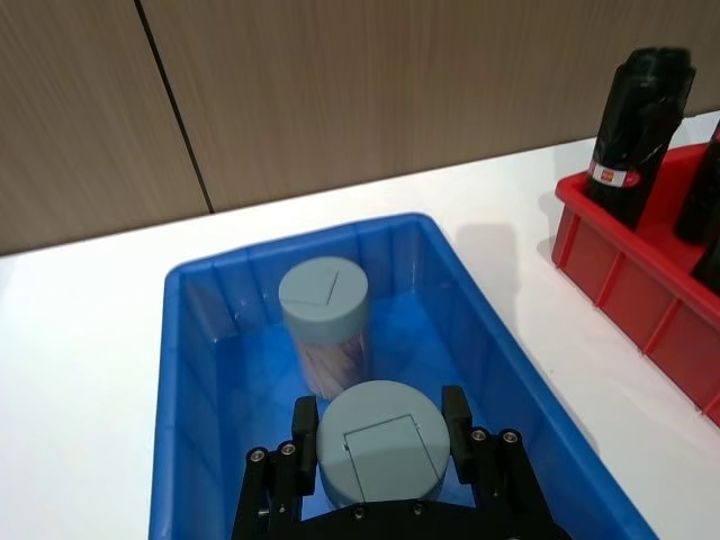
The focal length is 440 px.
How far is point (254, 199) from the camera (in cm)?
44.8
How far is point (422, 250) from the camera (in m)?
0.305
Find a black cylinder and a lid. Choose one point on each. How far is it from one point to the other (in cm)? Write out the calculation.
Black cylinder: at (654, 81), depth ≈ 24.7 cm
Lid: at (323, 291), depth ≈ 22.8 cm
Offset across the image ≈ 21.8 cm
Depth offset = 24.7 - 22.8 = 1.9 cm
Distance = √(offset across the image² + depth offset²) = √(21.8² + 1.9²) = 21.9 cm
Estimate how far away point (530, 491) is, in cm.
14.0
